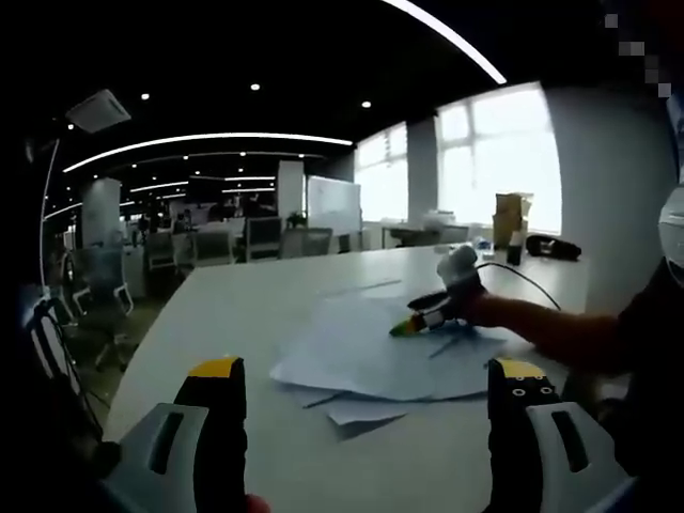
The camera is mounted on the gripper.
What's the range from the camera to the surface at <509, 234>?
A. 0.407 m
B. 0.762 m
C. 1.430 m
C.
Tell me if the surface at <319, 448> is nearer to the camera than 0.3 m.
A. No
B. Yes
B.
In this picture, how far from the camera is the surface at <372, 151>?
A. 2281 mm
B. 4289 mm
B.
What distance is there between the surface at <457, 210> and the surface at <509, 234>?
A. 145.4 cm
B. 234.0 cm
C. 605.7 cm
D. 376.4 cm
A.
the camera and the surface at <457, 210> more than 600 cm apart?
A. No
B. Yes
A.
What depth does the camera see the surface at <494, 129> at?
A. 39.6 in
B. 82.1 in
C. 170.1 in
B.
